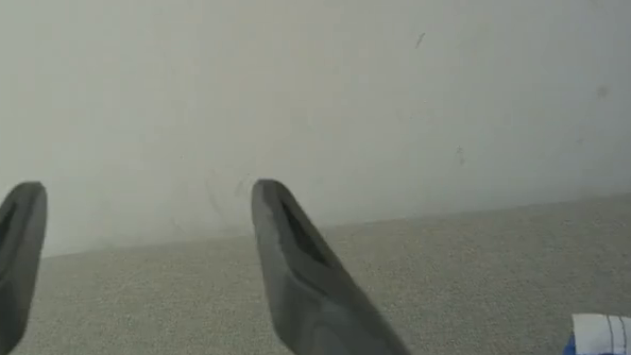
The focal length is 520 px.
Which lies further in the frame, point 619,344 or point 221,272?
point 221,272

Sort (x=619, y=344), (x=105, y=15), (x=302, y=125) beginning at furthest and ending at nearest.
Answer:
(x=302, y=125)
(x=105, y=15)
(x=619, y=344)

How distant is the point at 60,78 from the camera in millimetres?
535

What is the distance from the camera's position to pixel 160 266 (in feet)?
1.49

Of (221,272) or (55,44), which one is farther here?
(55,44)

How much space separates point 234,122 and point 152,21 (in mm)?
140

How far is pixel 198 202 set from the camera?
61.8 cm

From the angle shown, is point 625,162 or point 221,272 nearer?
point 221,272

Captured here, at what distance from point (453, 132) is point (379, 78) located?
3.68 inches

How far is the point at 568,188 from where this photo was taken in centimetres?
61.1

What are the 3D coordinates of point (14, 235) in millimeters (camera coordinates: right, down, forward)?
(-51, 11, 83)

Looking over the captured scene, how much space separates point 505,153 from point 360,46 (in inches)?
7.20

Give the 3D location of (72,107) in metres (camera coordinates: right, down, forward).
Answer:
(-0.273, -0.077, 0.554)

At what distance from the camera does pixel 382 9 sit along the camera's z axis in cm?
51.3

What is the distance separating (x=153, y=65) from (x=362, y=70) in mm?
214

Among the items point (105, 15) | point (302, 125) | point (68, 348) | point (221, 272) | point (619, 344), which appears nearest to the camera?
point (619, 344)

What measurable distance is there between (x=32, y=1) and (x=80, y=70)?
0.09 meters

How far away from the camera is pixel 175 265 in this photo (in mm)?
452

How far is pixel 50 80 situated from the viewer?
53.6cm

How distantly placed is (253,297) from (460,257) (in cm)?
14.5

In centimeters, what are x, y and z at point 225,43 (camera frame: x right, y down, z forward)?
(-8.8, -13.6, 52.4)

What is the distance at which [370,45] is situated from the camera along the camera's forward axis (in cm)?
53.1

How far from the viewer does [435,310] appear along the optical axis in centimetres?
35.4
